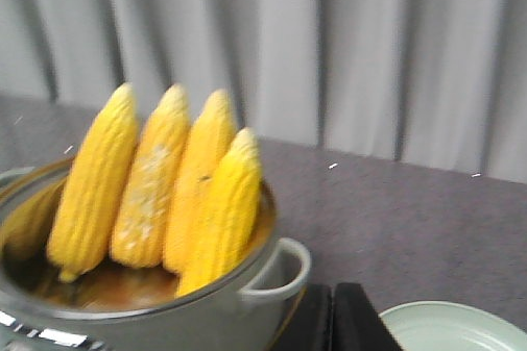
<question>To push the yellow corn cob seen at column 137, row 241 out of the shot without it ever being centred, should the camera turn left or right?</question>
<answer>Right</answer>
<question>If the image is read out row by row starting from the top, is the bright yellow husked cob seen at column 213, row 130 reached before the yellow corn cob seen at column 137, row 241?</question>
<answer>Yes</answer>
